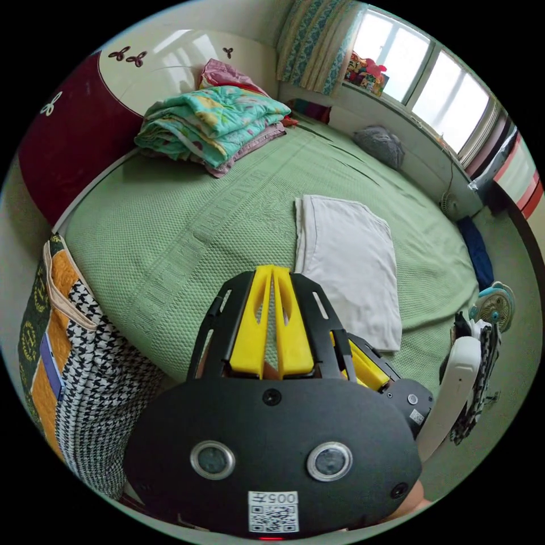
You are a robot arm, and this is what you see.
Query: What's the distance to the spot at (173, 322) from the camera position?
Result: The distance from the camera to the spot at (173, 322) is 24.8 cm.
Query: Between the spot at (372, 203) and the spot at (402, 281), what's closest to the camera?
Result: From the camera's viewpoint, the closer of the spot at (372, 203) and the spot at (402, 281) is the spot at (402, 281).
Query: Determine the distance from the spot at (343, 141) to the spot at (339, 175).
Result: The spot at (343, 141) and the spot at (339, 175) are 67.9 cm apart.
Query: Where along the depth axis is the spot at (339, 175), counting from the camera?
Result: The spot at (339, 175) appears at a camera distance of 55.8 cm.
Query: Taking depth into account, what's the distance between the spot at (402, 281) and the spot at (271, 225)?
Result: A string stretched from the spot at (402, 281) to the spot at (271, 225) would measure 41.1 cm.
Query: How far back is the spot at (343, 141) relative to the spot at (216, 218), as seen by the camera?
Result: Compared with the spot at (216, 218), the spot at (343, 141) is farther from the lens by 50.6 cm.
